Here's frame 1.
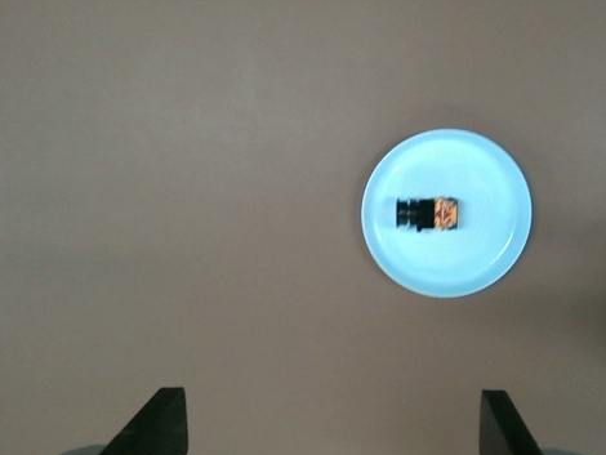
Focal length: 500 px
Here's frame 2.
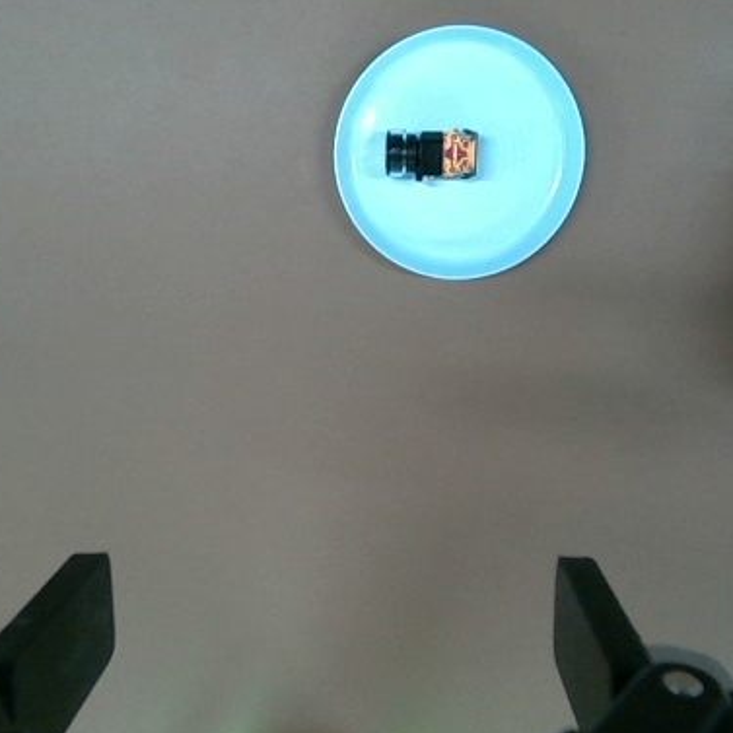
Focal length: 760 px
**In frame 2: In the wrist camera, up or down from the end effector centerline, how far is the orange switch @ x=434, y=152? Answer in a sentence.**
In the wrist camera image, the vertical offset of the orange switch @ x=434, y=152 from the gripper's pointing line is 14.6 cm up.

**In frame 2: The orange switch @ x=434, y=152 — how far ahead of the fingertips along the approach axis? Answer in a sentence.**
The axial distance from the jaws to the orange switch @ x=434, y=152 is 40.3 cm.

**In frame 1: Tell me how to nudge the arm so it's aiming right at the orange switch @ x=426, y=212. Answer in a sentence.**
The alignment correction needed for the orange switch @ x=426, y=212 in the gripper frame is 7.6 cm to the right and 4.6 cm up.

